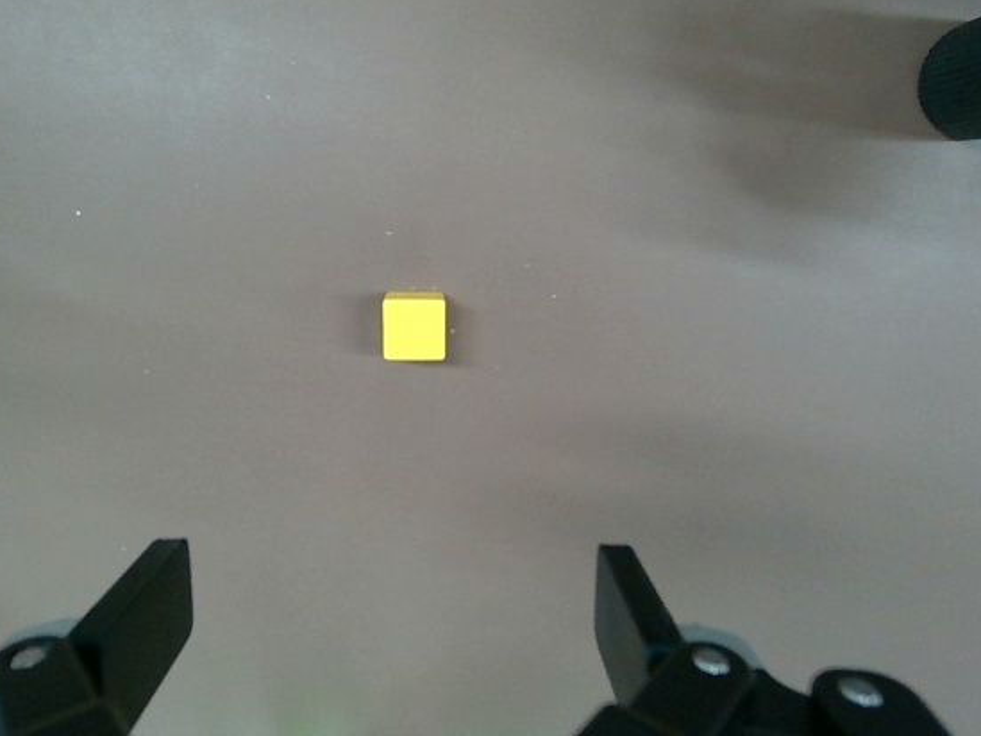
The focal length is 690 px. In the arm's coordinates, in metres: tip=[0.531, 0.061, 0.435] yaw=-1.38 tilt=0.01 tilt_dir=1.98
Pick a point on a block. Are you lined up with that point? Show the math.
Block: at (415, 327)
Going straight down, the gripper lands at: (433, 326)
Error right in the image: about -0.015 m
Error up in the image: about -0.001 m
Image right, in the arm's axes = (cos(yaw), sin(yaw)) = (cos(-1.38), sin(-1.38)) = (0.190, -0.982)
Image up, in the arm's axes = (-sin(yaw), cos(yaw)) = (0.982, 0.190)
Move = error right * image right + error up * image up = -0.015 * (0.190, -0.982) + (-0.001) * (0.982, 0.190) = (-0.004, 0.015) m
Target = tip + move = (0.531, 0.061) + (-0.004, 0.015) = (0.527, 0.076) m
Length of the move = sqrt((-0.004)^2 + 0.015^2) = 0.016 m
Lined up (within 0.02 m)? 0.016 < 0.02, so yes
